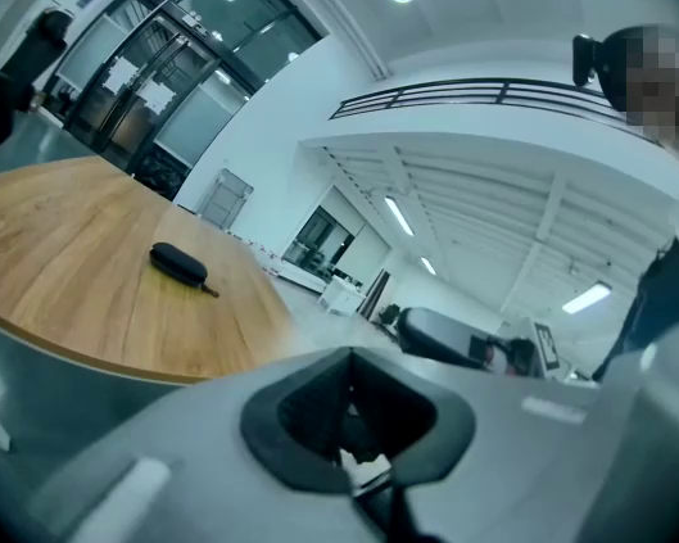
The spot at [245, 202] and the spot at [401, 149] differ in depth, and the closer of them is the spot at [401, 149].
Weighing the spot at [483, 118] against the spot at [358, 256] for camera distance, the nearer is the spot at [483, 118].
Of the spot at [209, 163] and the spot at [180, 306], the more remote from the camera is the spot at [209, 163].
Seen from the camera, the spot at [227, 367] lies at a depth of 0.32 meters.
The straight-line distance between the spot at [209, 163] and the spot at [358, 256] is 4.09 meters.
The estimated distance from the spot at [483, 118] to the spot at [180, 306] is 2.03 meters.
